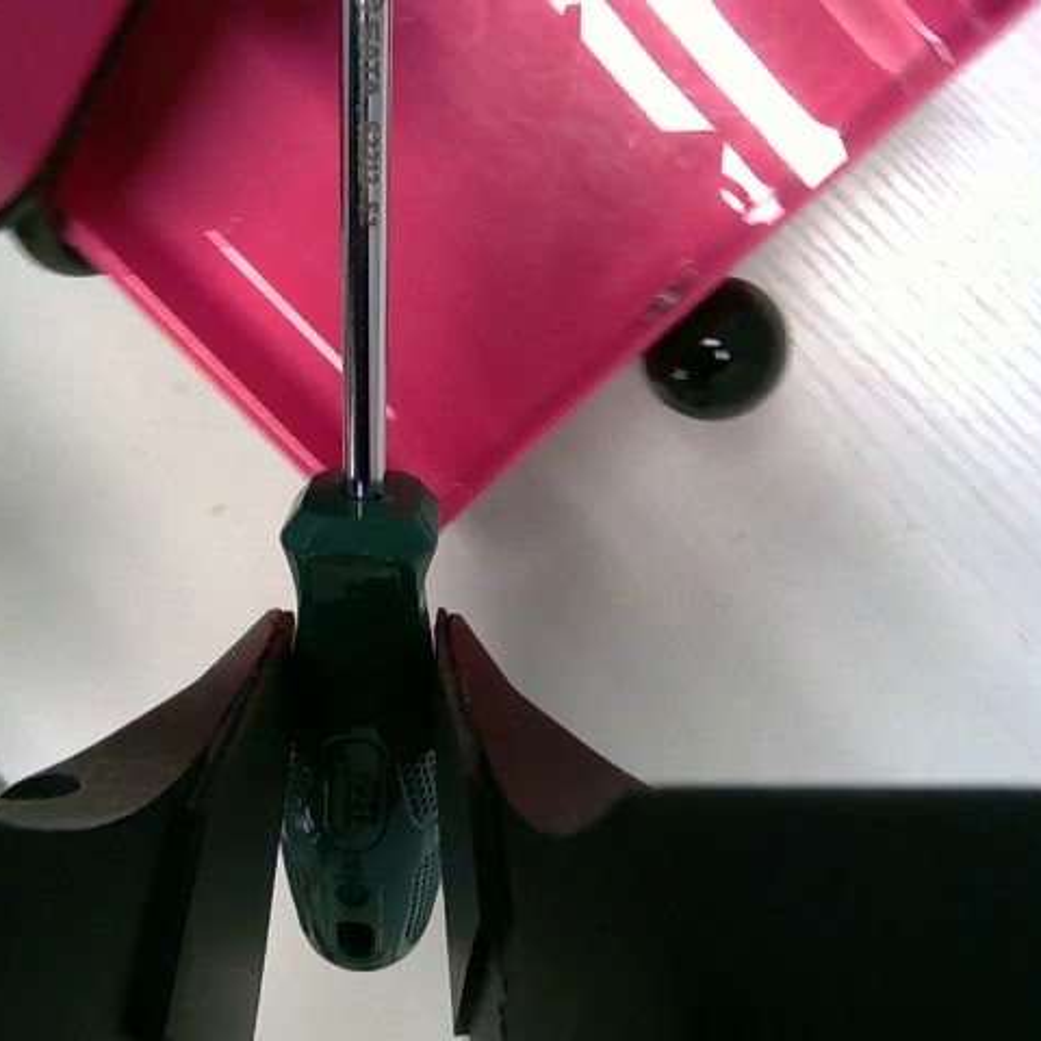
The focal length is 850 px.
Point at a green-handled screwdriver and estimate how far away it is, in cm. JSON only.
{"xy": [363, 862], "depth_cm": 13.6}
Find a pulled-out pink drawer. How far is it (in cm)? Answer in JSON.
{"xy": [599, 152], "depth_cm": 19.0}
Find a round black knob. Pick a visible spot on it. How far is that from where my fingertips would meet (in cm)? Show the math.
Where the fingertips would meet: at (367, 628), depth ≈ 14.9 cm
Round black knob: at (723, 356), depth ≈ 17.4 cm
Forward = object depth − fingertip depth = 17.4 − 14.9 = 2.5 cm
Right of the fingertips ≈ 7.2 cm
Down from the fingertips ≈ -5.3 cm
Total distance = √(forward² + right² + down²) = √(2.5² + 7.2² + (-5.3)²) = 9.3 cm
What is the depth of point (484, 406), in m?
0.217
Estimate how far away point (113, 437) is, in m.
0.340
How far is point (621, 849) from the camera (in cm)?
3.6
